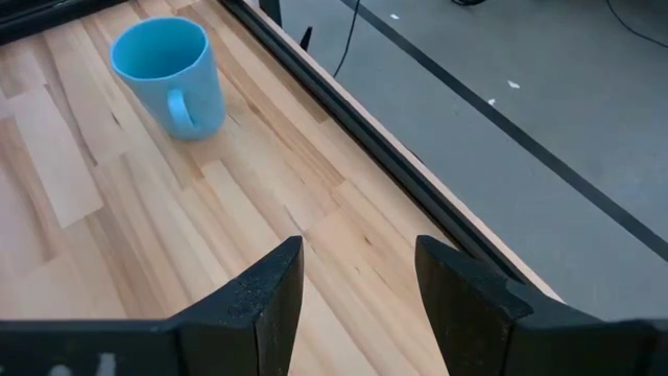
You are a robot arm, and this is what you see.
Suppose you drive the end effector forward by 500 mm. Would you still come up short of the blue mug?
No.

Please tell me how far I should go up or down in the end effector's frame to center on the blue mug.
Up: 55 mm.

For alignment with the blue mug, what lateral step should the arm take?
Left: 195 mm.

